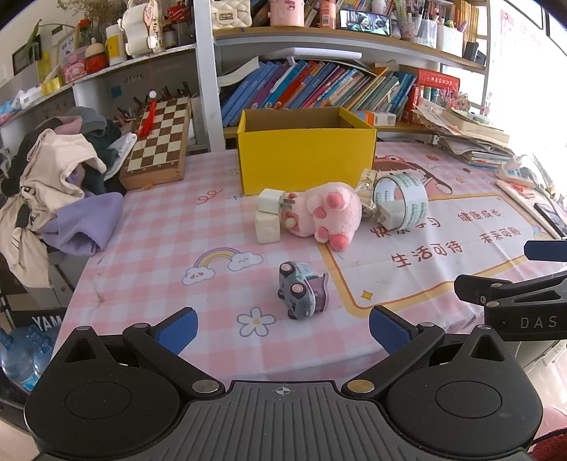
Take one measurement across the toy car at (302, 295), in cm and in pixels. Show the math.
Actual size ≈ 5.8 cm
Edge pixels: (302, 262), (302, 319)
Size in pixels = 319 - 262 = 57 px
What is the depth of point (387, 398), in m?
0.053
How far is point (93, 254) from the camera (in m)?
0.347
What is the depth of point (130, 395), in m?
0.050
